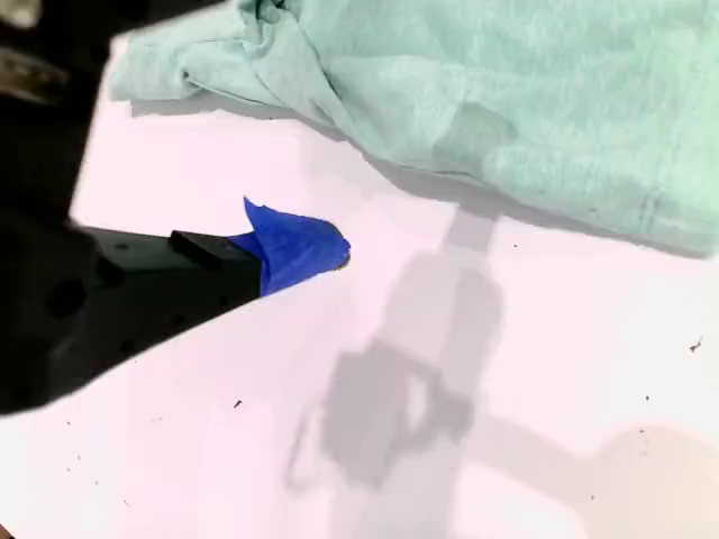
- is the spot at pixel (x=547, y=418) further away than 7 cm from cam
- Yes
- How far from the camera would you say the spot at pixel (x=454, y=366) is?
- Roughly 16.1 cm
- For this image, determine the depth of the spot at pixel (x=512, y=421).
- Roughly 14.8 cm
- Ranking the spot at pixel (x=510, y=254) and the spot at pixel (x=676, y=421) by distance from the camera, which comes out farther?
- The spot at pixel (x=510, y=254)
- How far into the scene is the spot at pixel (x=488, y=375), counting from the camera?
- Roughly 15.5 cm
